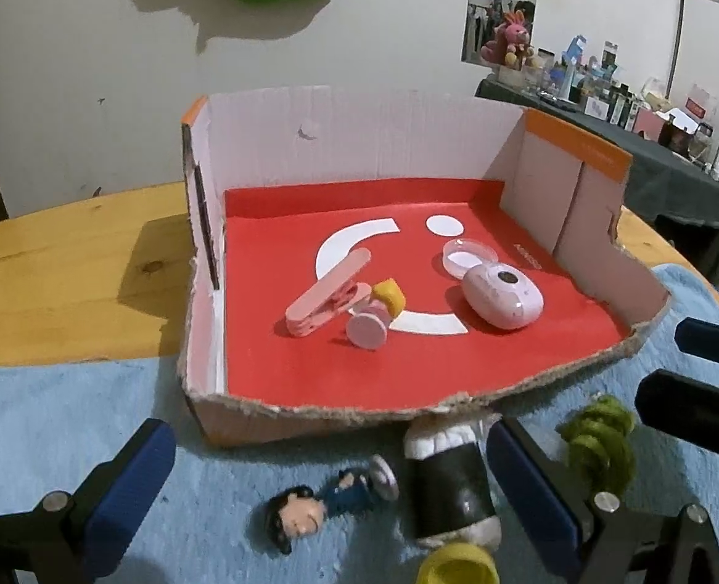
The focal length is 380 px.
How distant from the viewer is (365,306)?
0.661 ft

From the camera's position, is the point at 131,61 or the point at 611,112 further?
the point at 611,112

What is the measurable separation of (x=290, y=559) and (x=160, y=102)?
1.287 m

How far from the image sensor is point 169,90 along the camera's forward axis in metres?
0.974

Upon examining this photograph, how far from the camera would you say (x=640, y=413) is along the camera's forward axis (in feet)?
0.306

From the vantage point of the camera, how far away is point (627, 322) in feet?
0.720

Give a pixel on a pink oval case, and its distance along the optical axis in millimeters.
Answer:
(502,295), 210 millimeters

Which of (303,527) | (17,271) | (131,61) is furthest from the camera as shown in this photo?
(131,61)

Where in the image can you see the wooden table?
(40, 262)

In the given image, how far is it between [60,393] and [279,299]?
14.4 cm

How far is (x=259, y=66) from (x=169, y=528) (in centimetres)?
123.4

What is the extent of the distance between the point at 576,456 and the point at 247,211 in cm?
27.8

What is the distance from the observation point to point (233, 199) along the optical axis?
284 mm

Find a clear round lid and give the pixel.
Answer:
(465, 257)

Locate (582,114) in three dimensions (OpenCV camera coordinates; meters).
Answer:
(0.763, -0.608, 1.019)

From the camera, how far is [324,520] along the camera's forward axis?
13.0 centimetres

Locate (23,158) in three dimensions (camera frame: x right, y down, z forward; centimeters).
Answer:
(-119.7, -51.7, 90.1)

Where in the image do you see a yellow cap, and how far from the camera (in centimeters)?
(456, 579), 10.4 centimeters

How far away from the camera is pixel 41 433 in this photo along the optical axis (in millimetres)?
133

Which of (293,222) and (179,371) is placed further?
(293,222)

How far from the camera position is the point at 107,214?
0.320 meters
